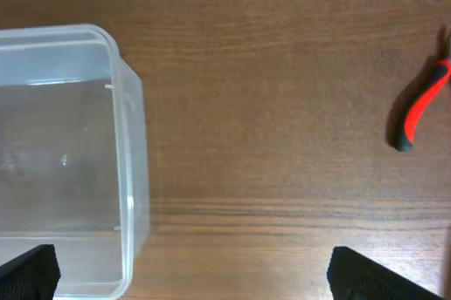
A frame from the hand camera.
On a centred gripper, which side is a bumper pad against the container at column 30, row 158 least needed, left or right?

right

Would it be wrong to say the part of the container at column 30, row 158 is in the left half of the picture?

no

